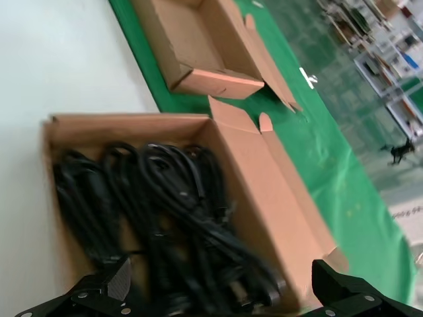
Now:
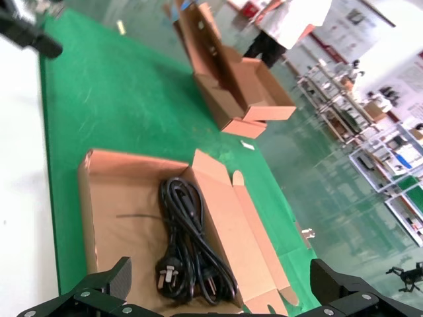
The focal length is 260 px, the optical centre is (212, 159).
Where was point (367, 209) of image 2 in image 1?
[369, 114]
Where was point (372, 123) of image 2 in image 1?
[383, 21]
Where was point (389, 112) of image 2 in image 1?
[404, 8]
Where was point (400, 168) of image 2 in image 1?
[406, 70]
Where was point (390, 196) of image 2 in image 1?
[392, 100]
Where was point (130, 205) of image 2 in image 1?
[167, 13]
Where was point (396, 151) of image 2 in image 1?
[405, 52]
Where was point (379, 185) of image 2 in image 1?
[383, 90]
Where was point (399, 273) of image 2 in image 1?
[390, 148]
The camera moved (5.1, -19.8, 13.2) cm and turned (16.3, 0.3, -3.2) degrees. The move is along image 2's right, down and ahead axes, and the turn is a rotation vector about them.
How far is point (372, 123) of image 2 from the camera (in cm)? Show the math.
In image 1: (383, 21)
Lens distortion: small
Without the rotation = (383, 21) rotated by (-16.3, -0.3, 3.2) degrees = (370, 114)
Shift in y = 114 − 123 = -9 px, too small to triangulate
Depth by eye ≈ 456.8 cm
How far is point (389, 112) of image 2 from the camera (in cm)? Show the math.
In image 1: (404, 8)
Lens distortion: small
Without the rotation = (404, 8) rotated by (-16.3, -0.3, 3.2) degrees = (387, 104)
Shift in y = 104 − 112 = -8 px, too small to triangulate
Depth by eye ≈ 508.0 cm
